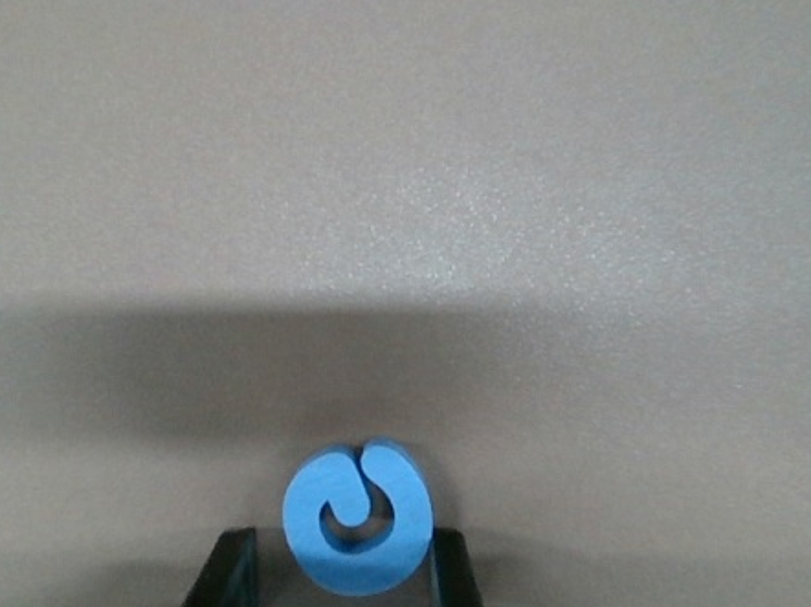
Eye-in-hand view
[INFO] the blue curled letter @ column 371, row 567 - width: 3.1 centimetres
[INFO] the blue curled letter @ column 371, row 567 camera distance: 14.7 centimetres
